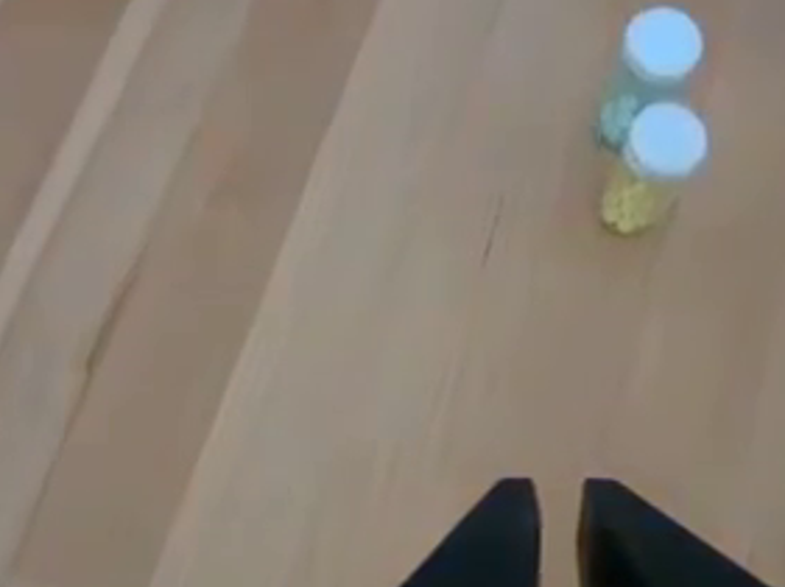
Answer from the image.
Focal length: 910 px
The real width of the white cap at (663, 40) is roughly 2.7 centimeters.
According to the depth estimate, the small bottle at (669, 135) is 30.1 centimeters from the camera.
